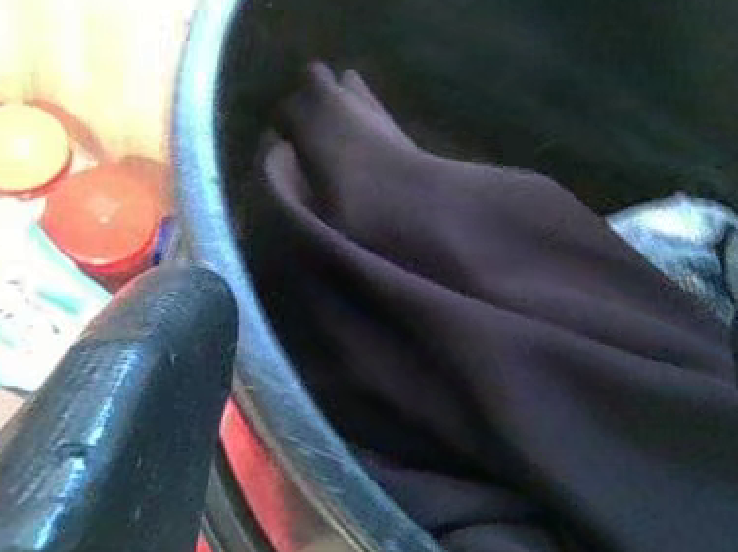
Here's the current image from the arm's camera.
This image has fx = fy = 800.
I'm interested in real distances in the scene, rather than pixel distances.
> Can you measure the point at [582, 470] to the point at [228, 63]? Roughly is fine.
13 cm.
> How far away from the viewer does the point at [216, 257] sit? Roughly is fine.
14 cm.
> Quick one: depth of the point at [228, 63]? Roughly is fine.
18 cm.
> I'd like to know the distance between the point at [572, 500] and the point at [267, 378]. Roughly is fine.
9 cm.
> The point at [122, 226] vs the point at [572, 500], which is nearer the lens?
The point at [572, 500].
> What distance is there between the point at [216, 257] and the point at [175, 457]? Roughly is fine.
7 cm.
